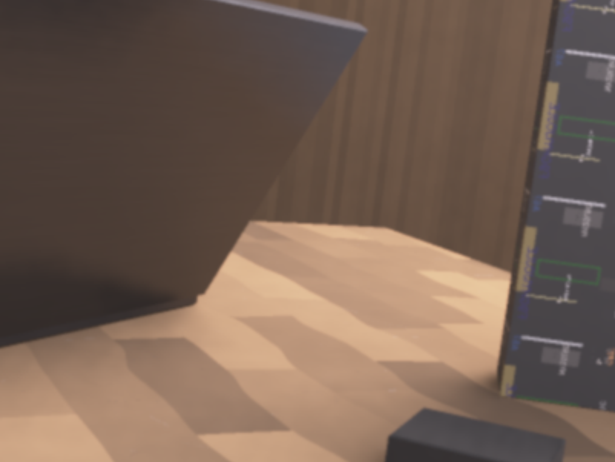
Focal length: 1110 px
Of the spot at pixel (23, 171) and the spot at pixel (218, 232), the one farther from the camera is the spot at pixel (218, 232).
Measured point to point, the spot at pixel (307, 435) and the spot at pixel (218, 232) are 222 mm apart.
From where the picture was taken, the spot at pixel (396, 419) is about 536 mm away.
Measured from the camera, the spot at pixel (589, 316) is 585 mm away.
